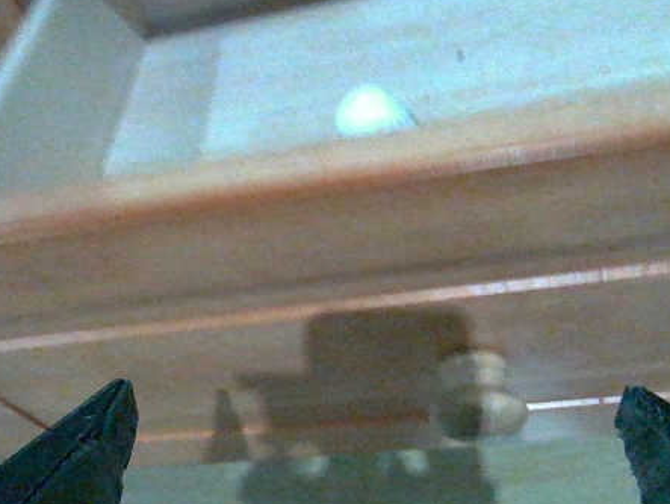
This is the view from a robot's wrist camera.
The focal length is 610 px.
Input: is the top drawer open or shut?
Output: the top drawer is open.
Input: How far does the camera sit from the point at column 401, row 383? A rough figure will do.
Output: Maybe 173 millimetres.
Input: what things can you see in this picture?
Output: i can see wooden drawers, a round knob, a small pale rounded object, a dark shadow and two dark gripper fingers at the bottom edges.
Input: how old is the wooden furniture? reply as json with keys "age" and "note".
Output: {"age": null, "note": "can't tell the furniture's age from the photo"}
